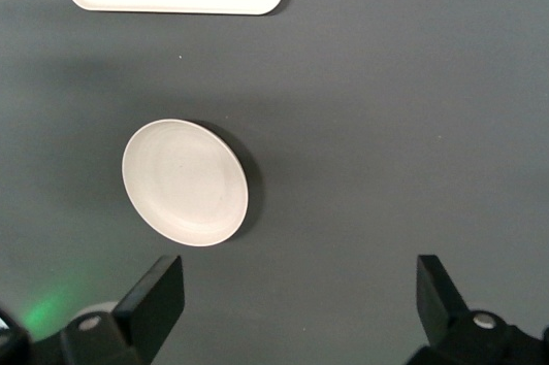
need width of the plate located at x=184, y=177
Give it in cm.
19.6
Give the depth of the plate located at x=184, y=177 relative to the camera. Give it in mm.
586
